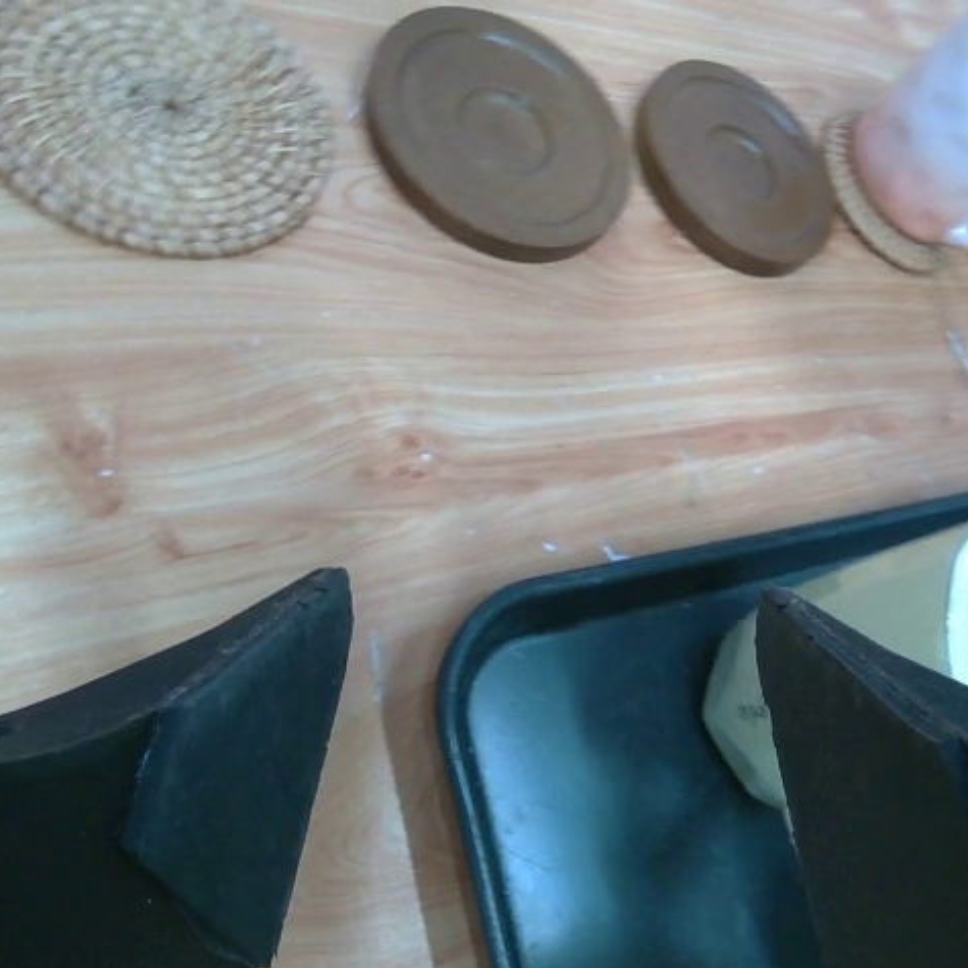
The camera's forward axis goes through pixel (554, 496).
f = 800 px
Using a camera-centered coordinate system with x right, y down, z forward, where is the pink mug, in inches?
(7.2, -6.5, 14.0)

